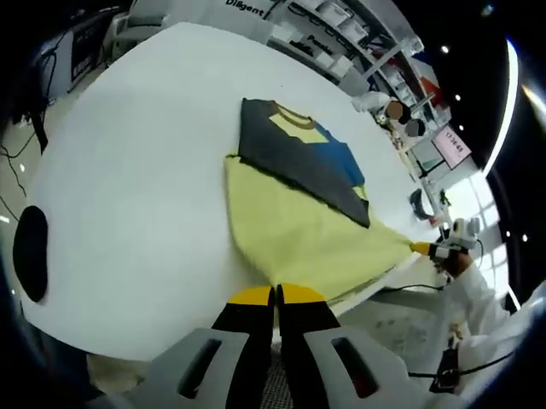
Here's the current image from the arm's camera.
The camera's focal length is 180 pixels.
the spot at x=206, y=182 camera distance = 14.5 centimetres
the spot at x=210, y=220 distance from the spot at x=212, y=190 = 2.6 centimetres
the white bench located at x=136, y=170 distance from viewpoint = 14.0 centimetres
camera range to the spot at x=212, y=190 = 14.3 centimetres
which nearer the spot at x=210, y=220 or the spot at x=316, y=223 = the spot at x=210, y=220
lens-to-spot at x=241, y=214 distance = 13.6 centimetres
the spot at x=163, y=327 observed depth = 9.3 centimetres
